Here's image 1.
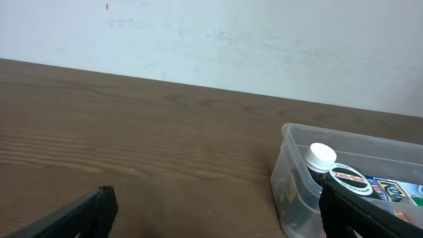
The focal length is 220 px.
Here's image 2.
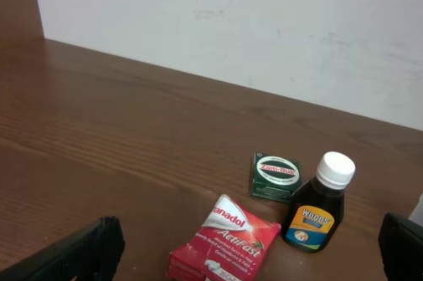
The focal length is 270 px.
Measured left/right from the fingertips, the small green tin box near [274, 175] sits 0.037 meters right.
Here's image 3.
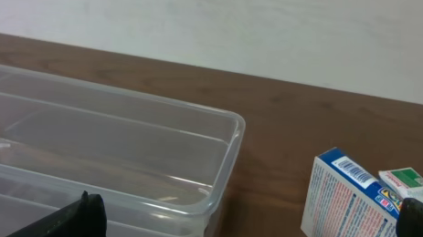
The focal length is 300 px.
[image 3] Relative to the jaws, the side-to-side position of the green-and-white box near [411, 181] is 0.179 meters right.
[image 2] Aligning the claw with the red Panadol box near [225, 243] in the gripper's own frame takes 0.016 meters left and 0.115 meters down.
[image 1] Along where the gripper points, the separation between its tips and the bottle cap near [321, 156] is 0.120 meters.
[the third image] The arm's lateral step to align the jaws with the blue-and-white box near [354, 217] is 0.077 meters right.
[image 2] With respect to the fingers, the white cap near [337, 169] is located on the right.
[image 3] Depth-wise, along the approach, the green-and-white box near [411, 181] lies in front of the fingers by 0.199 meters.
